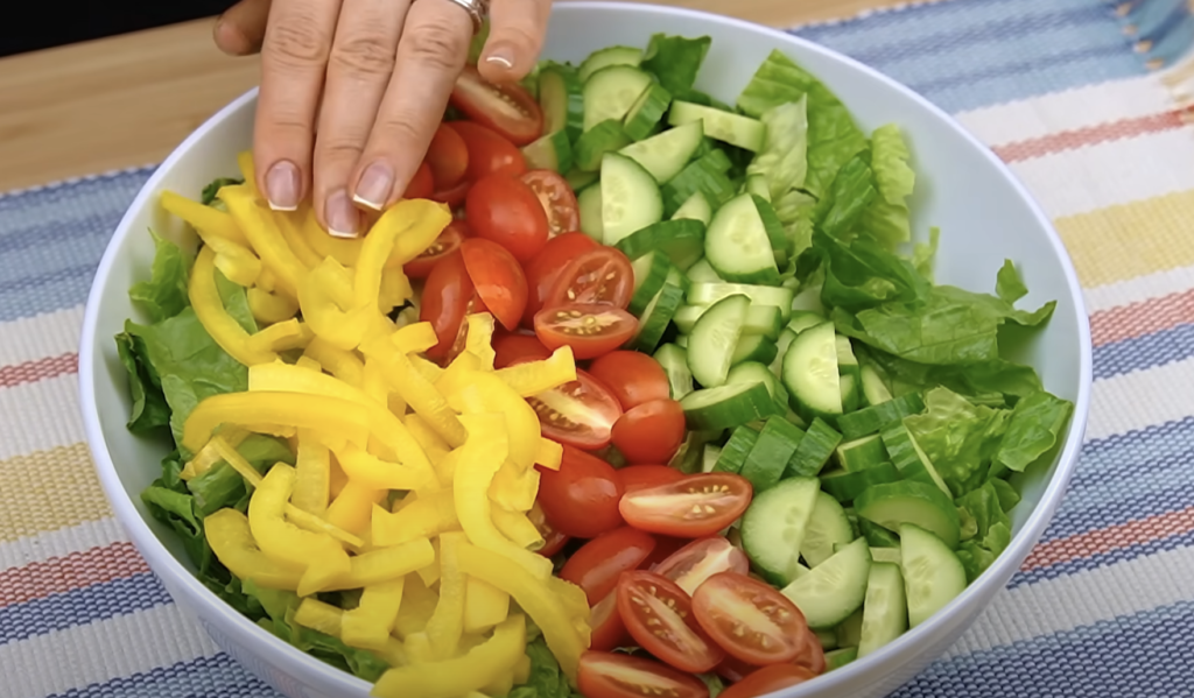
1. How much is the width of the sliced yellow pepper located at (x=219, y=314)? I need it in cm.
0.8 cm.
2. Determine whether the yellow bell pepper strip located at (x=276, y=415) is narrower than 2 cm.
[A] Yes [B] No
A
3. What would a ruler say the red tomato located at (x=689, y=505) is, lengthwise?
[A] 7.6 cm [B] 3.5 cm [C] 0.7 cm [D] 1.6 cm
B
